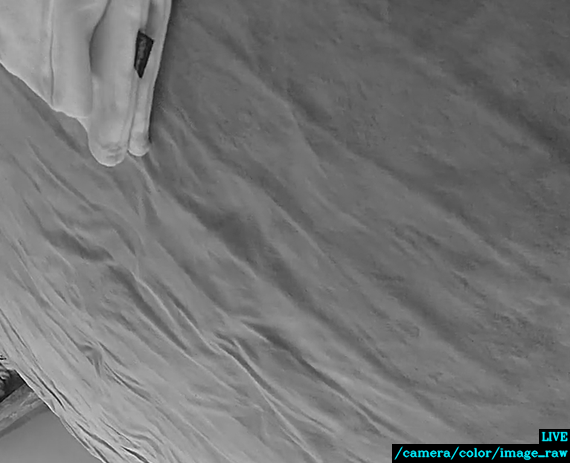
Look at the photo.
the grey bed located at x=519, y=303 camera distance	0.23 m
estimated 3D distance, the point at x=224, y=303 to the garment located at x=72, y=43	0.20 m
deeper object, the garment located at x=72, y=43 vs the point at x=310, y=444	the point at x=310, y=444
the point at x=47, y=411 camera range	2.17 m
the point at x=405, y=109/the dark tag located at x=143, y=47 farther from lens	the dark tag located at x=143, y=47
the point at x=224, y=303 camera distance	0.39 m
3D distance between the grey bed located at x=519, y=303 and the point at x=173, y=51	0.21 m
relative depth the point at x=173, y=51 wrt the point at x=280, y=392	-0.13 m
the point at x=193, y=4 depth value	0.25 m
